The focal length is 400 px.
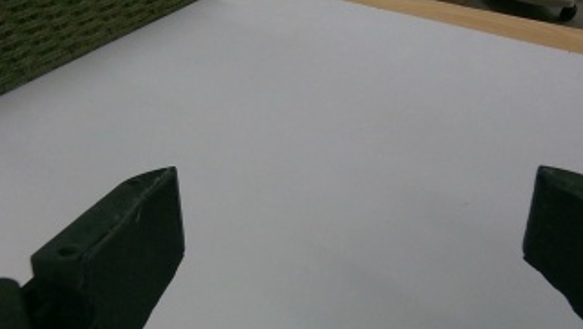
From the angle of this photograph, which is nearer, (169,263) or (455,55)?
(169,263)

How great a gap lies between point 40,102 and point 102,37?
108 mm

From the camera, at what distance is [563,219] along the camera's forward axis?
0.267ft

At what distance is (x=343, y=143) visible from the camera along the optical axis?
0.943 feet

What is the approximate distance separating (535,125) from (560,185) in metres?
0.232

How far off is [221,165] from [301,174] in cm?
5.9

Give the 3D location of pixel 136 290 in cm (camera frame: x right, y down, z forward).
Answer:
(-3.1, 2.5, 8.1)

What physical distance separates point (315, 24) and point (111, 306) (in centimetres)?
40.5

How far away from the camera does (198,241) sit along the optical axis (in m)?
0.241

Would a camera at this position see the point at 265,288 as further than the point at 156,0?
No

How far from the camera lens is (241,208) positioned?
25.5cm

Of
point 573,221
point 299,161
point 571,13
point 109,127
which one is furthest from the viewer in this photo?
point 571,13

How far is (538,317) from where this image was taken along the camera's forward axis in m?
0.182

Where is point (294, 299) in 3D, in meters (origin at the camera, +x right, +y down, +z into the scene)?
(0.002, 0.070, 0.207)

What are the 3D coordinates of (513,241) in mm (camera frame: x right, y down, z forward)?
(125, 43, 213)

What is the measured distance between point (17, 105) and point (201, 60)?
0.172 m

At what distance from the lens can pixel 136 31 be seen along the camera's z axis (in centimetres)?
46.6

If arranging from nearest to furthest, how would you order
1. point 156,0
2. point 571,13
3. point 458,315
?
1. point 458,315
2. point 156,0
3. point 571,13

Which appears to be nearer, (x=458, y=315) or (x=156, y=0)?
(x=458, y=315)

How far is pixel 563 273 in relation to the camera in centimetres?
8.3

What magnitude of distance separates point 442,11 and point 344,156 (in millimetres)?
299

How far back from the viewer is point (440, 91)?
1.046 feet

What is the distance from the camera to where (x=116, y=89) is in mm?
379
